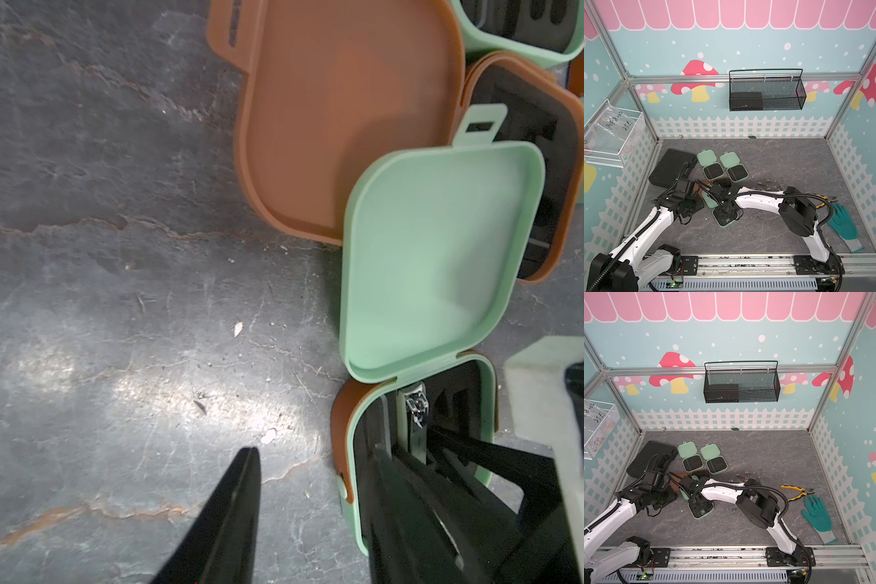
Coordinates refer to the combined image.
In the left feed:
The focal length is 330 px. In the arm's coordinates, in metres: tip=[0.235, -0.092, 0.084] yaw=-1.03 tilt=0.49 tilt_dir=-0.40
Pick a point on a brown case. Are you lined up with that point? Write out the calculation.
Brown case: pixel (345, 116)
Where the gripper would land: (249, 365)
Gap right in the image ~ 0.036 m
Gap up in the image ~ 0.104 m
Image right, in the arm's axes = (cos(yaw), sin(yaw)) = (cos(-1.03), sin(-1.03)) = (0.515, -0.857)
Image up, in the arm's axes = (-sin(yaw), cos(yaw)) = (0.857, 0.515)
Move = gap right * image right + gap up * image up = 0.036 * (0.515, -0.857) + 0.104 * (0.857, 0.515) = (0.108, 0.023) m
Target = tip + move = (0.235, -0.092) + (0.108, 0.023) = (0.343, -0.069) m
Distance to move = sqrt(0.108**2 + 0.023**2) = 0.110 m
Lined up (within 0.02 m)? 0.110 >= 0.02, so no
